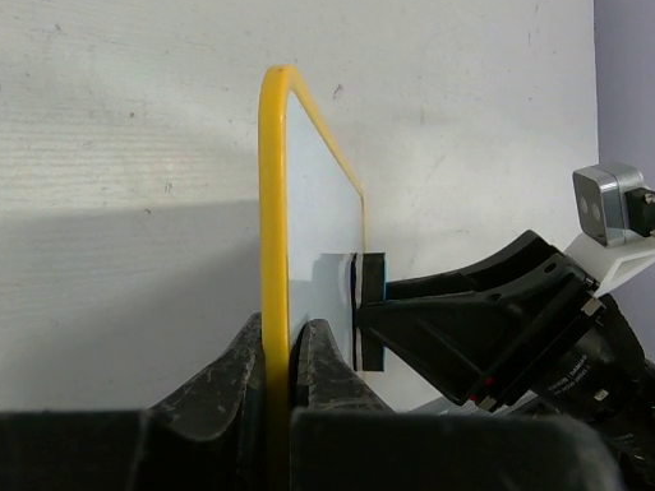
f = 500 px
1. Report the depth value at pixel (217, 245). Report lengths in centimeters. Answer in a sentence.
By my estimate, pixel (217, 245) is 32.0cm from the camera.
2. Report the depth value at pixel (542, 119). Report lengths in centimeters. Answer in a sentence.
By my estimate, pixel (542, 119) is 61.3cm from the camera.
3. Report the depth value at pixel (290, 125). Report lengths in centimeters. Answer in a sentence.
By my estimate, pixel (290, 125) is 12.2cm from the camera.
